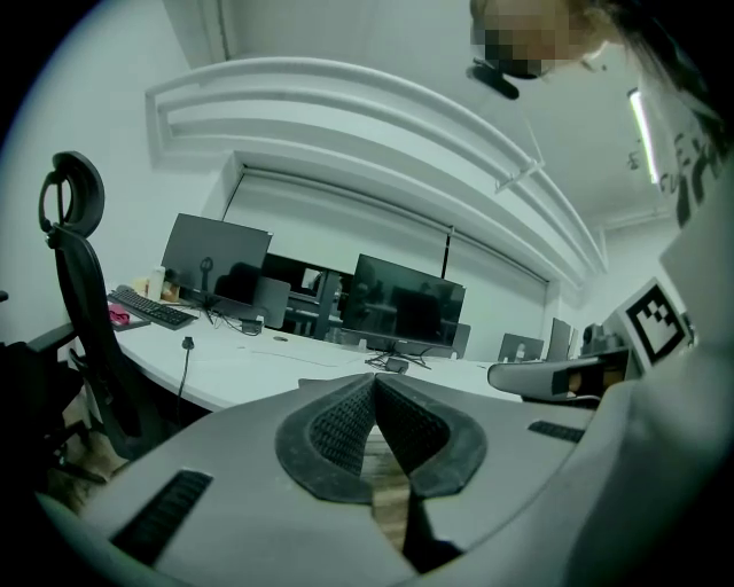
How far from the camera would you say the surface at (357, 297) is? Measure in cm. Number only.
75
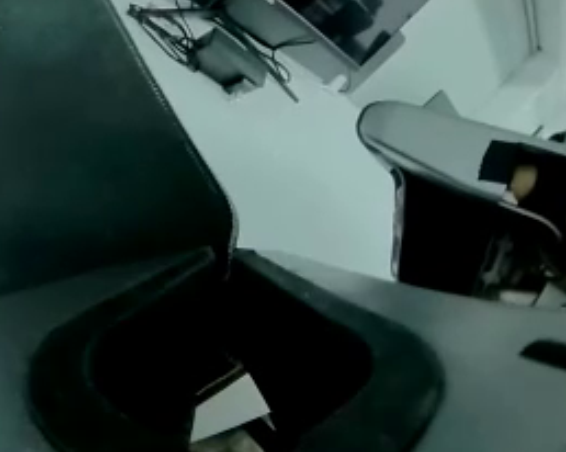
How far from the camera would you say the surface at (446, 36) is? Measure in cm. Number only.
129
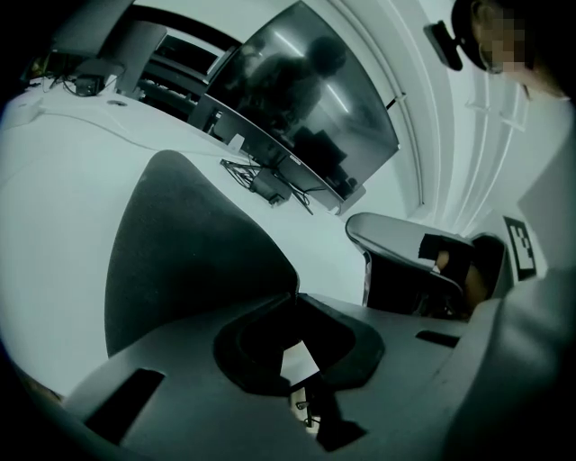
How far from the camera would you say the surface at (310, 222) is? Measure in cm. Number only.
41
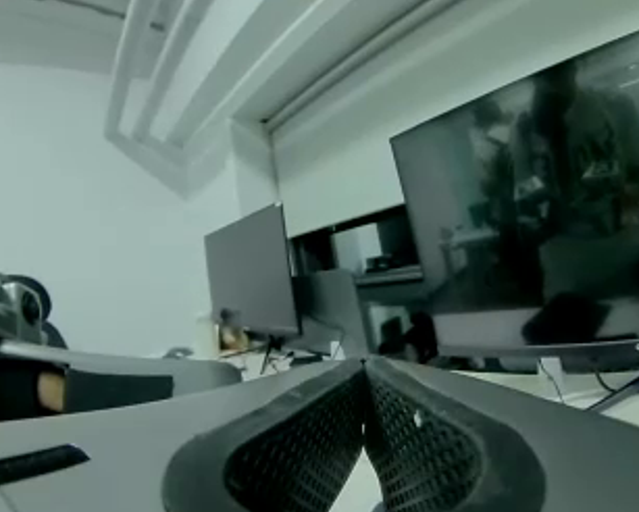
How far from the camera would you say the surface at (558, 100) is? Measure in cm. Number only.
27
